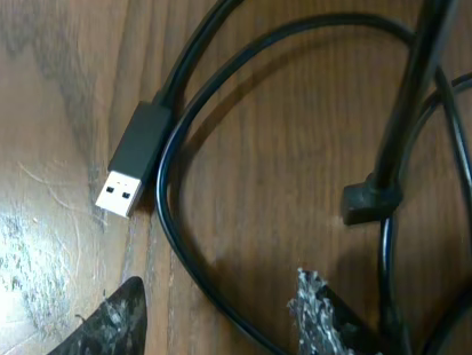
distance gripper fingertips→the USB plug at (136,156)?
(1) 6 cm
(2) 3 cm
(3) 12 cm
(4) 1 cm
(1)
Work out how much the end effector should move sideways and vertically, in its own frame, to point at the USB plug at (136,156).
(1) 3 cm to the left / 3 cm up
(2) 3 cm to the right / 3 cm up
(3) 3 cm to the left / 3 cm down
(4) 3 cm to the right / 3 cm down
(1)
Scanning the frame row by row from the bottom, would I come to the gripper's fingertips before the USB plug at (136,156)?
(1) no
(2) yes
(2)
